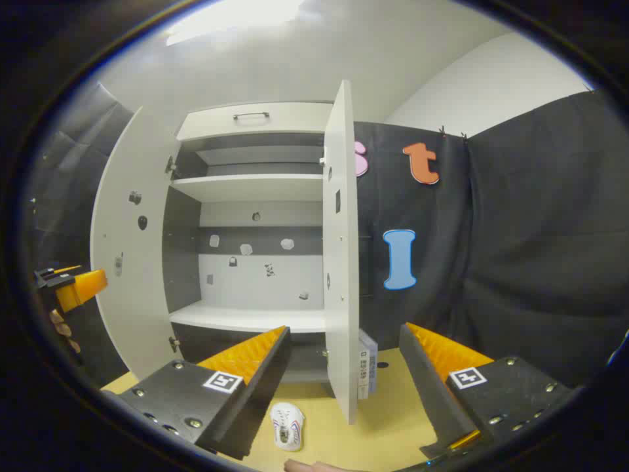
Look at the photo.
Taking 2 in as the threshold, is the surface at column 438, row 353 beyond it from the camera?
yes
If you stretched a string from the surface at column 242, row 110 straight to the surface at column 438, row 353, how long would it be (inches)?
31.6
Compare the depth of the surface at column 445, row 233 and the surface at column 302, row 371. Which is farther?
surface at column 445, row 233
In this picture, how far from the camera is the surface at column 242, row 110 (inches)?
22.1
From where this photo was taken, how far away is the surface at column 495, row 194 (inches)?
29.8
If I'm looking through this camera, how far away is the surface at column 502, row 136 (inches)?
25.6
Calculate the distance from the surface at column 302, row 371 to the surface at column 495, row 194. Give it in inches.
50.2
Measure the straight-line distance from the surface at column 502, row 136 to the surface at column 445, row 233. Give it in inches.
28.7
